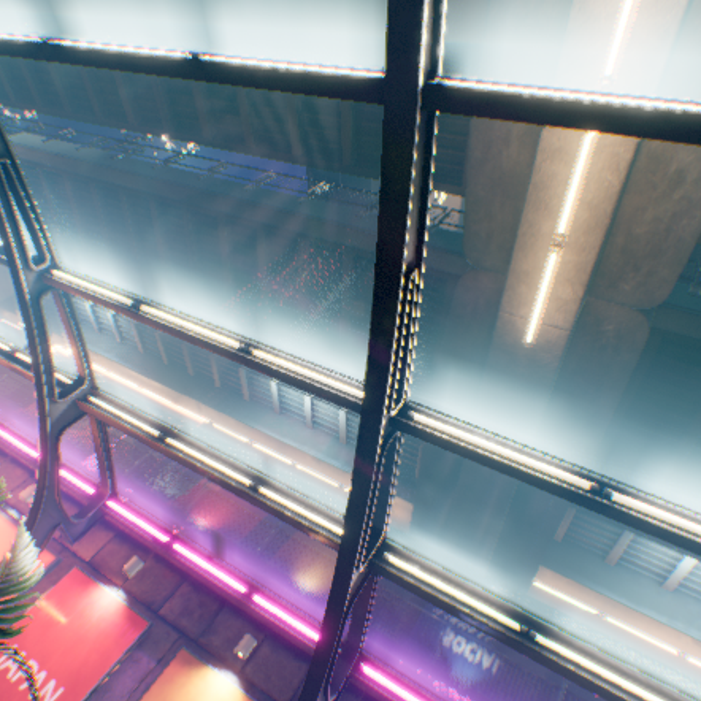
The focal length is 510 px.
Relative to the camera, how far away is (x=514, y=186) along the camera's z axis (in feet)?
35.2

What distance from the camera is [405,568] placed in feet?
25.2

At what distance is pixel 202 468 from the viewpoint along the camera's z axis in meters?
9.15

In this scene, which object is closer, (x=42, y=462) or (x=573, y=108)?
(x=573, y=108)

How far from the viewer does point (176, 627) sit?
35.0 feet

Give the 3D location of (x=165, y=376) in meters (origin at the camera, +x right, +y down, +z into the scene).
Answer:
(-9.20, 1.39, 24.76)

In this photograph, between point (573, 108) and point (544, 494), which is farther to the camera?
point (544, 494)

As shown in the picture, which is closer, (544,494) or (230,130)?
(544,494)

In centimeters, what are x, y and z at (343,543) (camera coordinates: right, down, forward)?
(-11, 273, 693)

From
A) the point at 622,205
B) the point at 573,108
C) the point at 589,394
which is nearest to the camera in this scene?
the point at 573,108

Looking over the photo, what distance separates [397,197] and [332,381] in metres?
2.90

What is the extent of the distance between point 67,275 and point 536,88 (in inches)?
334

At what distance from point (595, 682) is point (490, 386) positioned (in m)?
6.92

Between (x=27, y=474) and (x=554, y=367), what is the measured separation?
14.3 metres

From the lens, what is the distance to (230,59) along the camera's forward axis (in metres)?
5.11

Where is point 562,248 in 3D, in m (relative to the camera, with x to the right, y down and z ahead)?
(3.94, -1.86, 9.89)

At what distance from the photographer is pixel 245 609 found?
10854mm

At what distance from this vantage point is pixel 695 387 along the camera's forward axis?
13243mm

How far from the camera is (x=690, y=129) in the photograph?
3.41m

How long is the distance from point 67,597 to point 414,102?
12.5 m

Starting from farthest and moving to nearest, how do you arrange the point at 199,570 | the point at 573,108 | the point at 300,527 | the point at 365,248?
1. the point at 365,248
2. the point at 199,570
3. the point at 300,527
4. the point at 573,108

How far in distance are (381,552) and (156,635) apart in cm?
622

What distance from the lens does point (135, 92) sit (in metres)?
17.8
